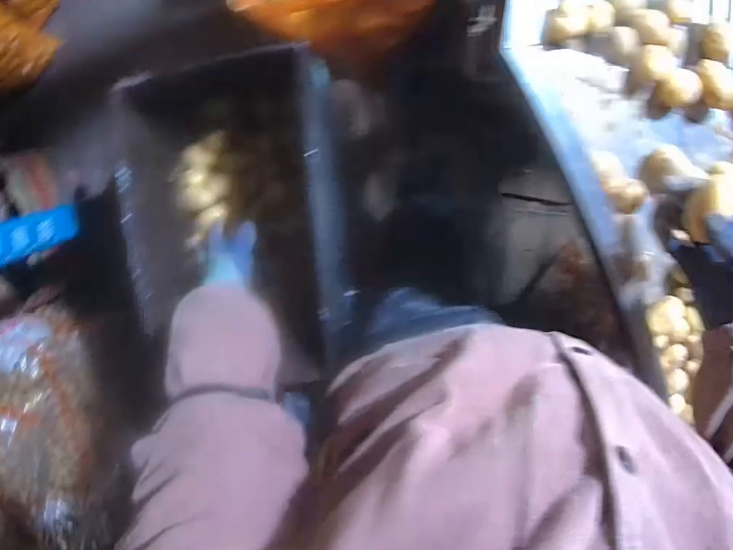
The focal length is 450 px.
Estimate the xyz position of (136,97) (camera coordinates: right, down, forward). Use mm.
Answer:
(-592, -439, 977)

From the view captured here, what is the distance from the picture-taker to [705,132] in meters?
0.36

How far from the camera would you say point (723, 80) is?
339 millimetres

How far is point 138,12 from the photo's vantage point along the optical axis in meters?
0.89

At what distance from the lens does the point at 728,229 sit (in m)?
0.26

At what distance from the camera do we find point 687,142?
37.2 centimetres

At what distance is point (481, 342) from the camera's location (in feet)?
1.08

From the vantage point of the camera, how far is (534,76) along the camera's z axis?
1.225ft

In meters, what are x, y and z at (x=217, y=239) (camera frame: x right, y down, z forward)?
(-0.203, -0.046, 0.593)

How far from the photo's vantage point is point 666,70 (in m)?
0.34

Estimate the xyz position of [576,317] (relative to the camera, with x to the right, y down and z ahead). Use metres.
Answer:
(0.609, 0.132, 1.212)

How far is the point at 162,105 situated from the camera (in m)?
0.98
